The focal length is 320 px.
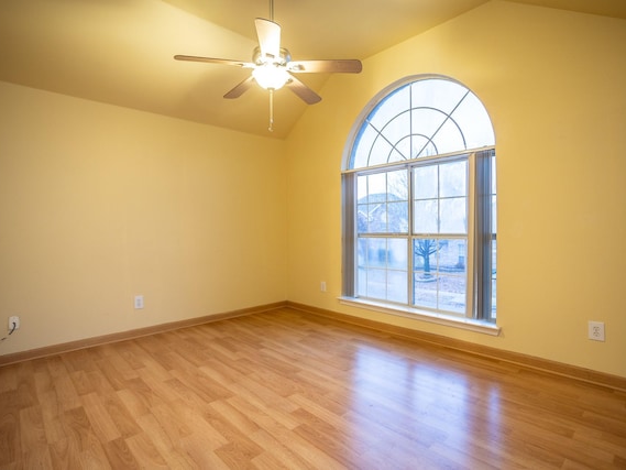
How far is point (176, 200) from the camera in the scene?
3.61m

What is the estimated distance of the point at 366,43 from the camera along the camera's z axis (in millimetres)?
3216

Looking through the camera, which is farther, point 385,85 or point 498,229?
point 385,85

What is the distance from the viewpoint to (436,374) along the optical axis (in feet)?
7.82

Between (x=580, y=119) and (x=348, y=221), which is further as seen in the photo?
(x=348, y=221)

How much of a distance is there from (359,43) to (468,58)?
3.51 ft

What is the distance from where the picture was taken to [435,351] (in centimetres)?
284

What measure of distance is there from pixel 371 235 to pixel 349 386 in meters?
1.89

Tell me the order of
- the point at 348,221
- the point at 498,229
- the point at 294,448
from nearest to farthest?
1. the point at 294,448
2. the point at 498,229
3. the point at 348,221

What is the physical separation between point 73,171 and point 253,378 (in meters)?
2.52

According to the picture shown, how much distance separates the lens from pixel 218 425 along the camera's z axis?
1.79 metres

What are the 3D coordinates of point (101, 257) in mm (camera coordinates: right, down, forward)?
(-2086, 217, 3110)

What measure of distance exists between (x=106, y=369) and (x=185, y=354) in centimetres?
60

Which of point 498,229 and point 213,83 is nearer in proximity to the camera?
point 498,229

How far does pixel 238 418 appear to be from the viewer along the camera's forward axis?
1856mm

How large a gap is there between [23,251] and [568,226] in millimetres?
4379

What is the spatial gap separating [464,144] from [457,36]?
944mm

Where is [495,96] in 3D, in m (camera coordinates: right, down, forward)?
(1.51, -1.14, 2.62)

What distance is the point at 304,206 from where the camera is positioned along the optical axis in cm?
435

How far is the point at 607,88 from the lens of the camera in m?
2.14

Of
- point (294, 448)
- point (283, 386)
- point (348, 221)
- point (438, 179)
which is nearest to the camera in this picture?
point (294, 448)

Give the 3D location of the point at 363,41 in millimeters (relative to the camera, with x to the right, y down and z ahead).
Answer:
(507, -1943, 3175)

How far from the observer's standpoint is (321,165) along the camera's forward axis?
409 cm
